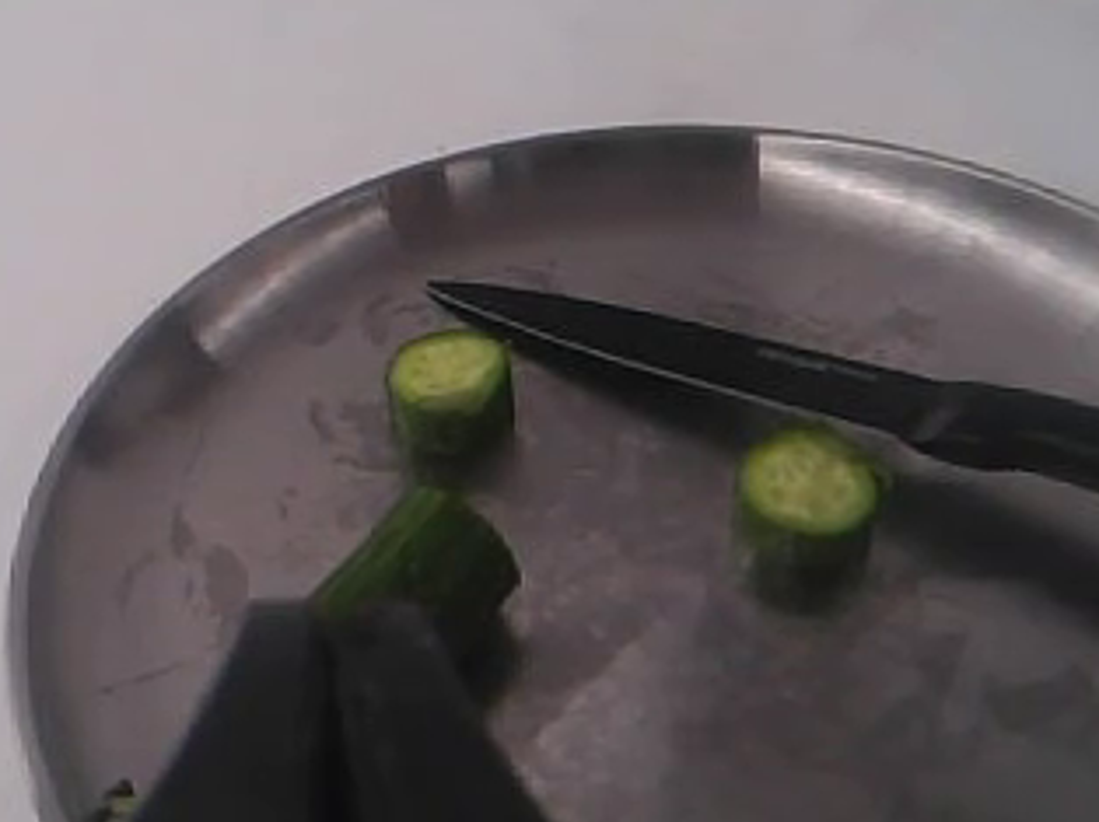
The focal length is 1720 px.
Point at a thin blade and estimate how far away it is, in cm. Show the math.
Position in the image: (614, 337)
Endpoints: (436, 299), (928, 408)
Size in pixels = √((928 − 436)² + (408 − 299)²) = 504 px
Real size ≈ 11.1 cm
Distance = focal length × real size / size in pixels = 1720 × 11.1 / 504 = 37.9 cm
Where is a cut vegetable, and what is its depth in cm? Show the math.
Position in the image: (810, 487)
Endpoints: (812, 428), (812, 599)
Size in pixels = 599 − 428 = 171 px
Real size ≈ 3.3 cm
Distance = focal length × real size / size in pixels = 1720 × 3.3 / 171 = 33.2 cm
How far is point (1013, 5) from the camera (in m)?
0.49
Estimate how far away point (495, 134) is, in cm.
45.5
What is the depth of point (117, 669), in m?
0.32
